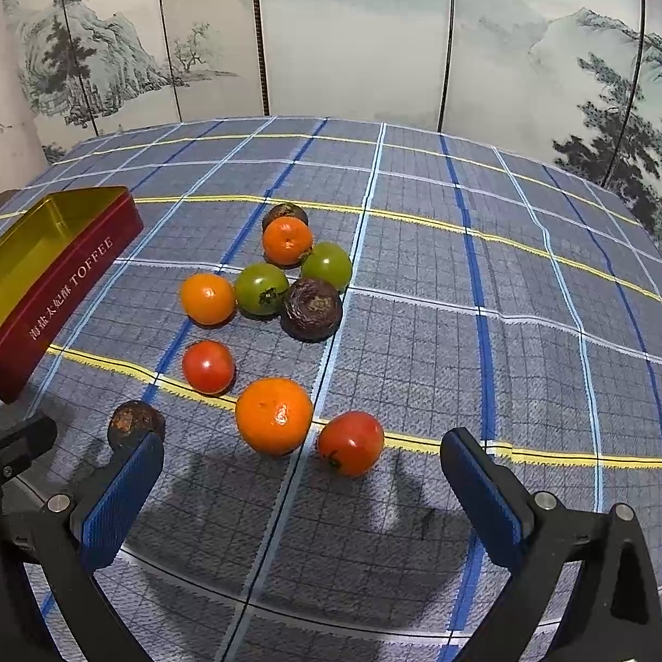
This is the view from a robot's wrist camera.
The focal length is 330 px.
Operator: In this image, is the large mandarin narrower than 0.065 m? (Y/N)
Robot: Y
Operator: Which sits closer to the camera, the checked-cloth worktop or the large mandarin, in this frame?
Robot: The large mandarin
Operator: Depth reading at the red tomato? No need to be exact.
Robot: Around 0.15 m
